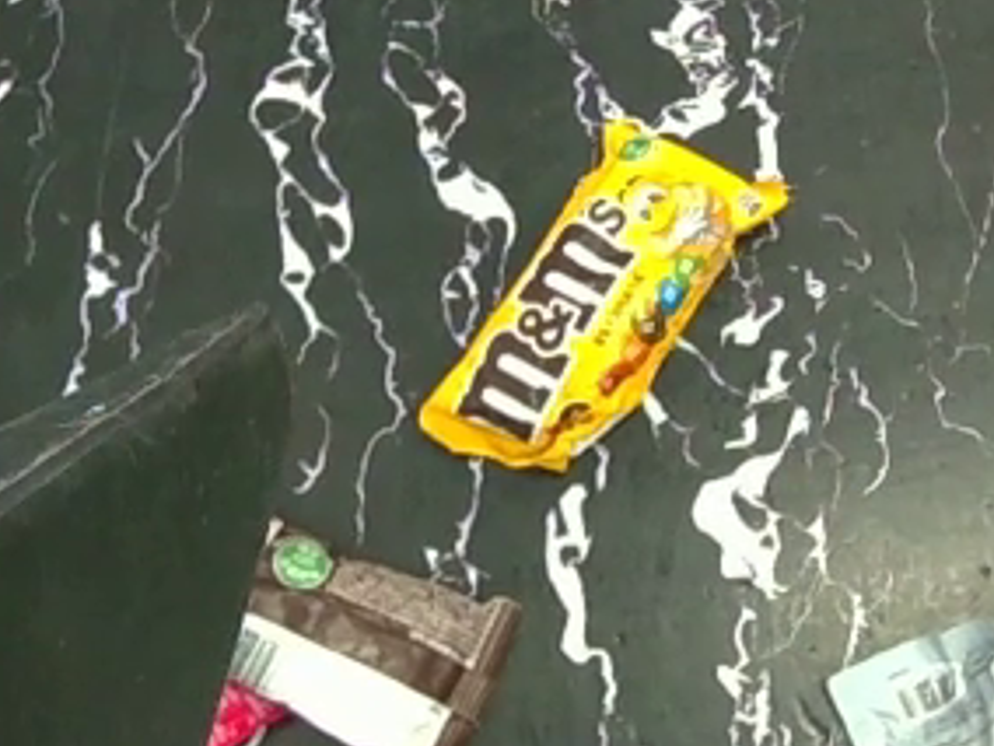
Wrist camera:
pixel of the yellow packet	(603, 292)
